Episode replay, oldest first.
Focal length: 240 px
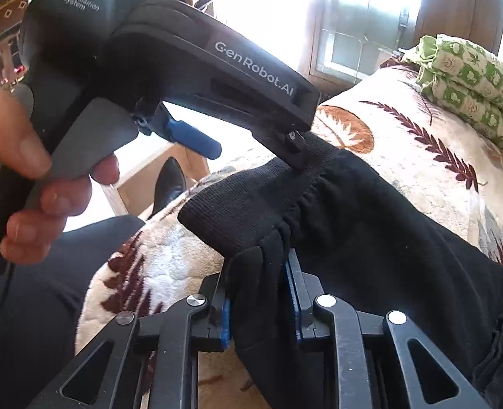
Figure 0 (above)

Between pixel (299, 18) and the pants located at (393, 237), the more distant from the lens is pixel (299, 18).
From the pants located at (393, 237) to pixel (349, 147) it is 13.5 cm.
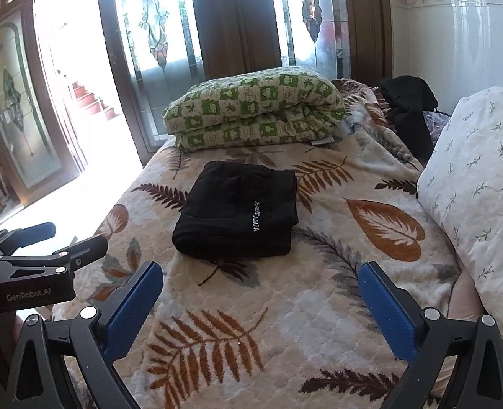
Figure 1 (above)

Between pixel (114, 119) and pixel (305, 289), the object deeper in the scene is pixel (114, 119).
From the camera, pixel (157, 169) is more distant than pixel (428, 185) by 27.0 cm.
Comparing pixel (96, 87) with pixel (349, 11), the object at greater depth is pixel (96, 87).
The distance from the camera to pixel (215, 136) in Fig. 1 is 57.9 cm.
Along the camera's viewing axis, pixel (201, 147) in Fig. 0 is 18.9 cm out.
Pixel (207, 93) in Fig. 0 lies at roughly 8.4 cm from the camera.
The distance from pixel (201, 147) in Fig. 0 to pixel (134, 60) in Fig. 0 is 12.9 cm.
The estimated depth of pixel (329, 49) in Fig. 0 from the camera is 105.2 cm.
